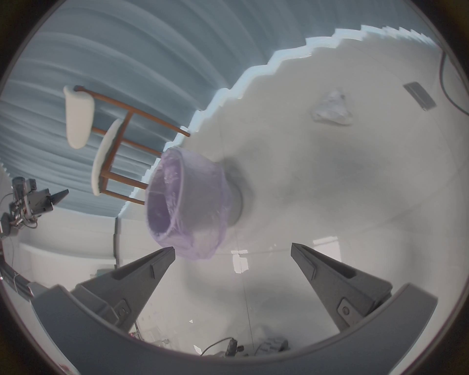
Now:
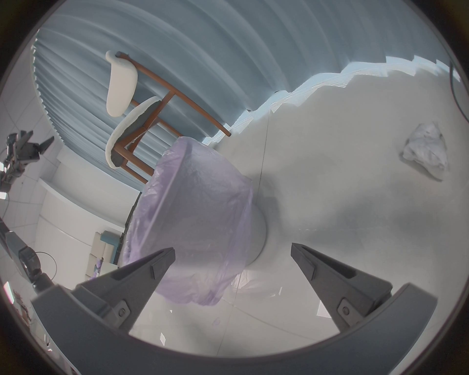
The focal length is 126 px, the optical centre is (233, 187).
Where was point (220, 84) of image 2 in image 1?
[170, 94]
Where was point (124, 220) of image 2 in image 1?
[111, 252]
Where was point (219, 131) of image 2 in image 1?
[178, 134]
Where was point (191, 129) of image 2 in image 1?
[152, 139]
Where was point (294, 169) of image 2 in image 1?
[245, 147]
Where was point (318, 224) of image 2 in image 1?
[269, 176]
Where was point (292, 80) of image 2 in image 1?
[229, 78]
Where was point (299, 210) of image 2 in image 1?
[255, 172]
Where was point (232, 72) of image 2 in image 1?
[179, 83]
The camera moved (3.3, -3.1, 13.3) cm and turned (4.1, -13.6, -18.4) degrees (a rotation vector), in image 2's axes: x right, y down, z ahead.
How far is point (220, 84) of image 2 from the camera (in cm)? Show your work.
In image 1: (170, 94)
Lens distortion: too large to triangulate
Depth ≈ 53.3 cm
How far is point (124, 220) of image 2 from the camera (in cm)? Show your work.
In image 1: (111, 252)
Lens distortion: too large to triangulate
Depth ≈ 288.0 cm
